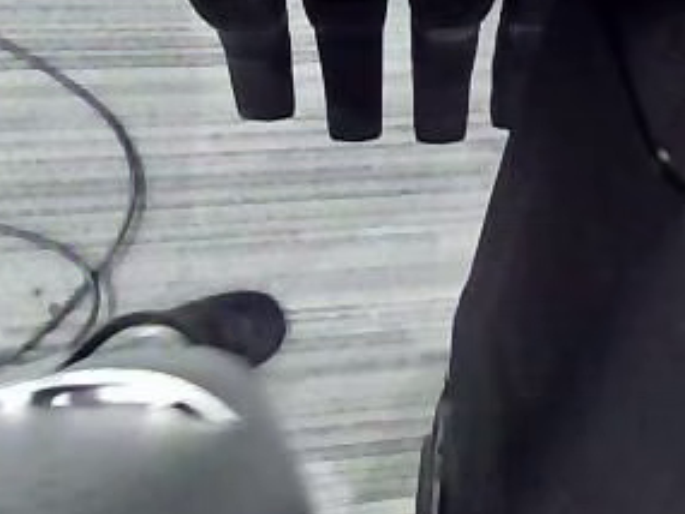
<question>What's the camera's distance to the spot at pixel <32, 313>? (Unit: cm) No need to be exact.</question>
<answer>65</answer>
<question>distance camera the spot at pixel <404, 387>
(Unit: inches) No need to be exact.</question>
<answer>25</answer>
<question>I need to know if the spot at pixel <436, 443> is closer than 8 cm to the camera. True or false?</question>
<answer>false</answer>
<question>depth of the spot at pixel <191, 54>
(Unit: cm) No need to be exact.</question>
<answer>67</answer>
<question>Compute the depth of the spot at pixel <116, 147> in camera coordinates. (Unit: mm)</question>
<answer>660</answer>
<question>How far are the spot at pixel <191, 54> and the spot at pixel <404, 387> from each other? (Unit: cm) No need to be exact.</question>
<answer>35</answer>
